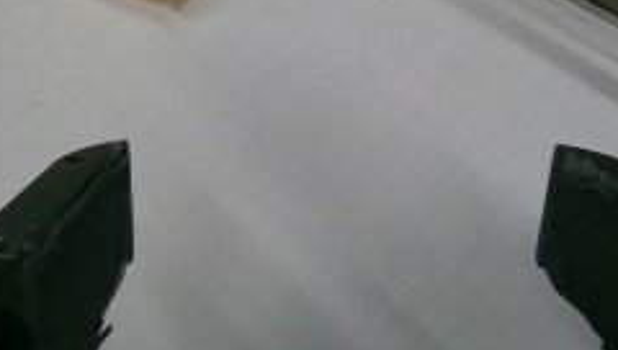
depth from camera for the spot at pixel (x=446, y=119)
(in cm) 16.2 centimeters.
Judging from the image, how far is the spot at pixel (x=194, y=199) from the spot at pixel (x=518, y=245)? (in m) 0.082 meters.
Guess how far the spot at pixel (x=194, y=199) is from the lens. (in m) 0.146 meters.
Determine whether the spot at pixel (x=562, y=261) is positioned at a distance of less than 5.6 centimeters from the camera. No.
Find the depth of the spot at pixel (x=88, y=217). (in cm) 7.4 centimeters.
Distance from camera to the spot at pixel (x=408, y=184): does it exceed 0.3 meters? No.
